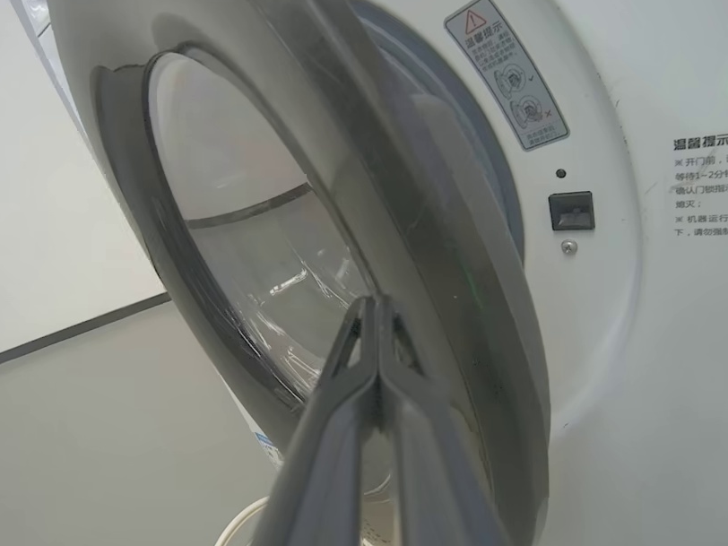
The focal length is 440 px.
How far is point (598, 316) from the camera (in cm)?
23.3
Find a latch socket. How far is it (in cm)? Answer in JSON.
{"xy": [569, 211], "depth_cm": 21.9}
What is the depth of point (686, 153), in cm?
16.6
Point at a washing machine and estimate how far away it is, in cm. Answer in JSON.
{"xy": [704, 345], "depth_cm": 19.5}
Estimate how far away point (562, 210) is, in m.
0.221
